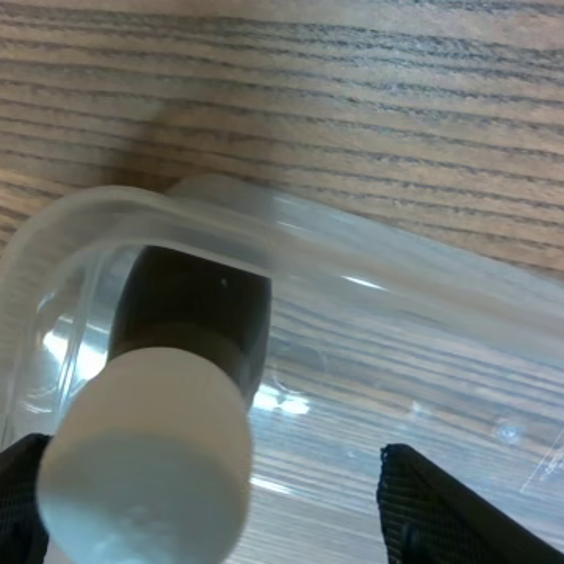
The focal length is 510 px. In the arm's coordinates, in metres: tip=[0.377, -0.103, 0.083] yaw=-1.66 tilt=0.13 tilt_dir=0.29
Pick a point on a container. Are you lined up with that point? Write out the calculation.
Container: at (442, 353)
Where the gripper would land: (227, 296)
Offset right in the image ≈ 0.078 m
Offset up in the image ≈ -0.019 m
Image right, in the arm's axes = (cos(yaw), sin(yaw)) = (cos(-1.66), sin(-1.66)) = (-0.089, -0.996)
Image up, in the arm's axes = (-sin(yaw), cos(yaw)) = (0.996, -0.089)
Move = offset right × image right + offset up × image up = 0.078 × (-0.089, -0.996) + (-0.019) × (0.996, -0.089) = (-0.026, -0.076) m
New position = tip + move = (0.377, -0.103) + (-0.026, -0.076) = (0.351, -0.179) m
Distance to move = √((-0.026)² + (-0.076)²) = 0.080 m
Lined up (within 0.02 m)? 0.080 ≥ 0.02, so no
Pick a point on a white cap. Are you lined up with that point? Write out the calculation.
White cap: at (143, 483)
Where the gripper would land: (227, 296)
Offset right in the image ≈ -0.007 m
Offset up in the image ≈ 0.016 m (measured parallel to the ground, though from here the point appears below the landing spot)
Image right, in the arm's axes = (cos(yaw), sin(yaw)) = (cos(-1.66), sin(-1.66)) = (-0.089, -0.996)
Image up, in the arm's axes = (-sin(yaw), cos(yaw)) = (0.996, -0.089)
Move = offset right × image right + offset up × image up = -0.007 × (-0.089, -0.996) + 0.016 × (0.996, -0.089) = (0.017, 0.006) m
New position = tip + move = (0.377, -0.103) + (0.017, 0.006) = (0.394, -0.097) m
Distance to move = √(0.017² + 0.006²) = 0.018 m
Lined up (within 0.02 m)? 0.018 < 0.02, so yes
